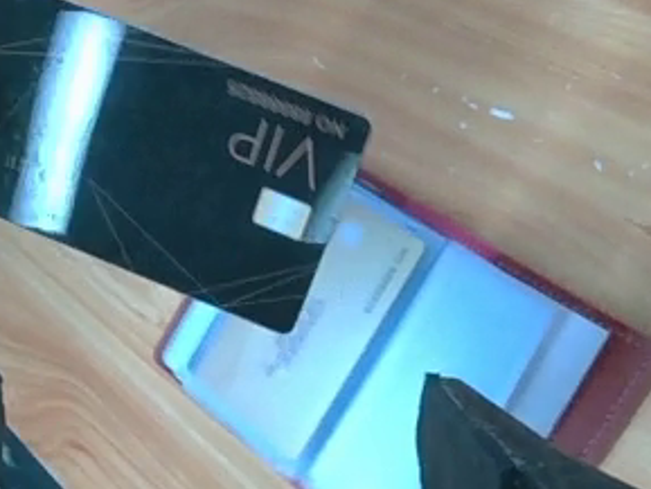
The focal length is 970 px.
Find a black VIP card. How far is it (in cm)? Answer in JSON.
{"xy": [158, 158], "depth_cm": 20.1}
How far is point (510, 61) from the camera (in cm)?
32.4
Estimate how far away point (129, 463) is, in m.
0.379
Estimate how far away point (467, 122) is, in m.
0.327
